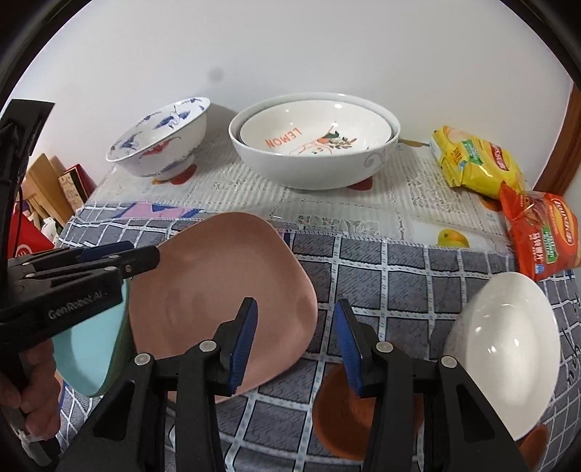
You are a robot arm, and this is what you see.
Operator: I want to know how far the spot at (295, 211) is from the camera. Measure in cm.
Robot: 21.6 cm
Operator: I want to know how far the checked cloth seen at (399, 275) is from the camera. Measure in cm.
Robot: 17.1 cm
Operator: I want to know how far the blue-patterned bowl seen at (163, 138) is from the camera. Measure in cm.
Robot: 20.5 cm
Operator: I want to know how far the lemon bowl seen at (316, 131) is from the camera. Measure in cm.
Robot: 29.3 cm
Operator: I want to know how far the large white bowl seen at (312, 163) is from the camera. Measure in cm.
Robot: 17.6 cm
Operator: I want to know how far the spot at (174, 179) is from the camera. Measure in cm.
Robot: 28.7 cm
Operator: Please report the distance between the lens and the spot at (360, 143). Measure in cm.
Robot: 26.4 cm
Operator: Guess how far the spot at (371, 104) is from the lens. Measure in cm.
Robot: 24.5 cm
